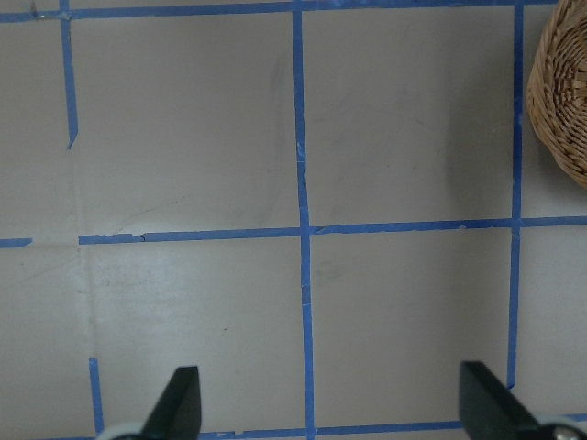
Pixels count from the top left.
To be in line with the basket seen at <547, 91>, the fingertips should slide 8.7 inches to the right.
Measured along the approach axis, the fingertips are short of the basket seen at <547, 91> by 9.6 inches.
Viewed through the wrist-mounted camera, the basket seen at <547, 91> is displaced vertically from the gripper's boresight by 6.1 inches up.
